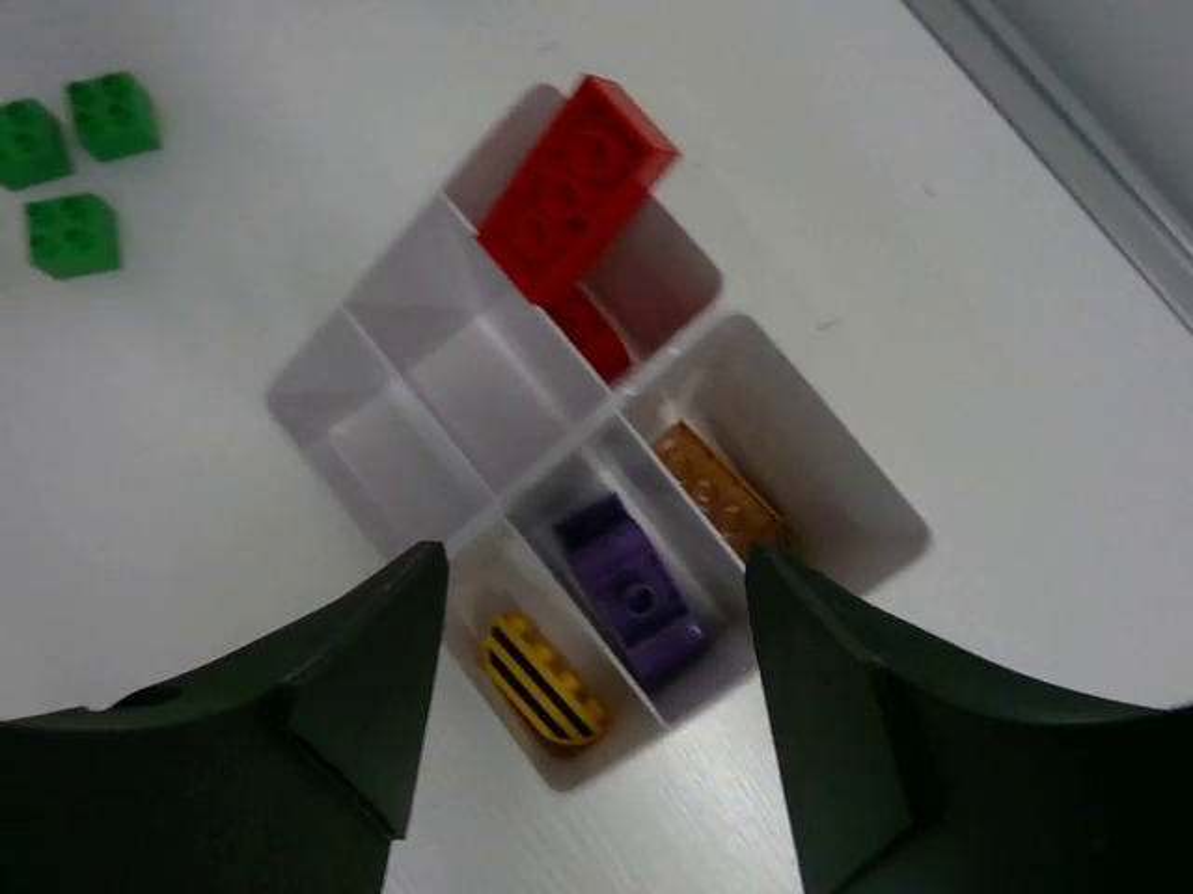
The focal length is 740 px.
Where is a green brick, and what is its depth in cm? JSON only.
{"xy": [71, 228], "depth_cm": 33.9}
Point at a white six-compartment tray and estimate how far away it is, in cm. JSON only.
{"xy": [450, 414], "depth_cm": 34.8}
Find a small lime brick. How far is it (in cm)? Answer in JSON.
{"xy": [34, 157], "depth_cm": 34.6}
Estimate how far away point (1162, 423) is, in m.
0.362
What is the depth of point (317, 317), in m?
0.355
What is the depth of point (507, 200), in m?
0.233
